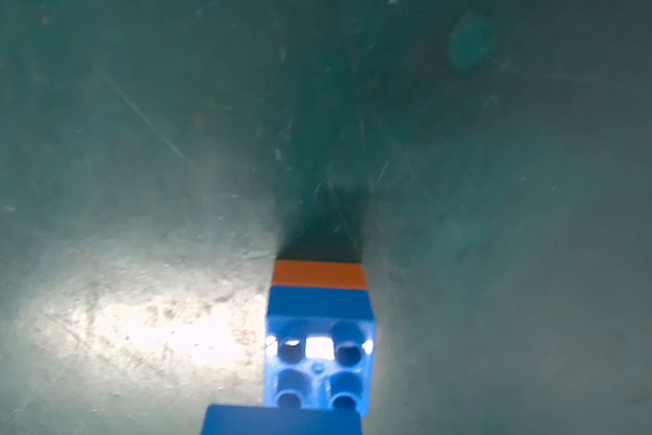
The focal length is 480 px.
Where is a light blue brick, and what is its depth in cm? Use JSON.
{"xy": [322, 324], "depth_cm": 13.7}
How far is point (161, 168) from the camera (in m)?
0.168
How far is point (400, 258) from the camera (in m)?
0.171
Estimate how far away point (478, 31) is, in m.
0.146
